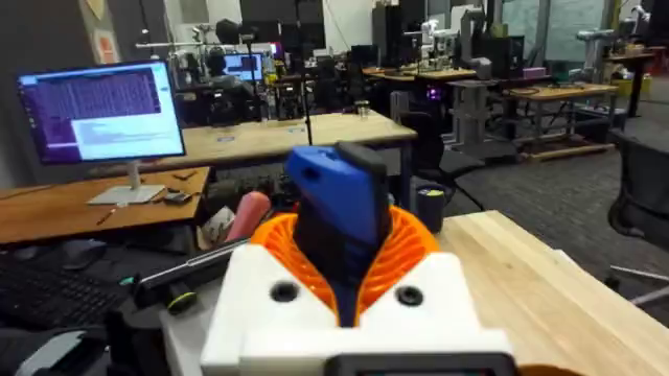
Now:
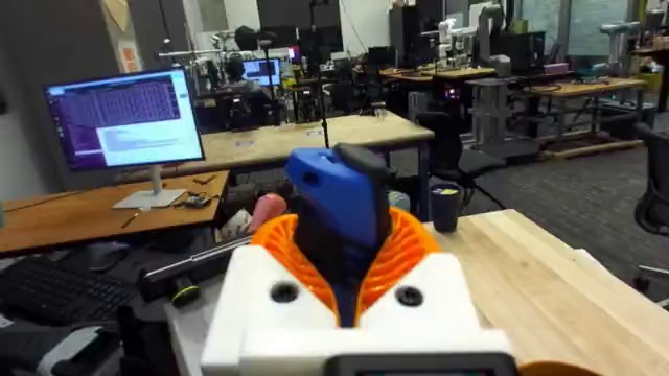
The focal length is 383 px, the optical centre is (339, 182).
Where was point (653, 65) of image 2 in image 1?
[625, 72]
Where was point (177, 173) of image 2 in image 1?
[156, 169]
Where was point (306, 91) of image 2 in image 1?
[289, 87]
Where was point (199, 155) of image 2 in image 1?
[179, 150]
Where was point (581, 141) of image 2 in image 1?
[557, 144]
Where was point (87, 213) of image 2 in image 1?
[60, 209]
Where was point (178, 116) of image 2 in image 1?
[158, 110]
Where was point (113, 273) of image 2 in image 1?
[89, 272]
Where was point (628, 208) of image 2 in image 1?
[601, 210]
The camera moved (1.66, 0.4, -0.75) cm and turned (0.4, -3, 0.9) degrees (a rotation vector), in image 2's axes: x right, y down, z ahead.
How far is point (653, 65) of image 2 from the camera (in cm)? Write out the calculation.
In image 1: (625, 72)
Lens distortion: small
Corrected for the turn = (625, 72) rotated by (-0.4, 3, -0.9) degrees = (655, 66)
Parallax in x = 655 − 653 = 2 px, too small to triangulate
Depth ≈ 469.3 cm
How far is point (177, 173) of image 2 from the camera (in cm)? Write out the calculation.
In image 1: (156, 169)
Lens distortion: small
Corrected for the turn = (156, 169) rotated by (-0.4, 3, -0.9) degrees = (180, 175)
Parallax in x = 180 − 177 = 3 px, too small to triangulate
Depth ≈ 209.0 cm
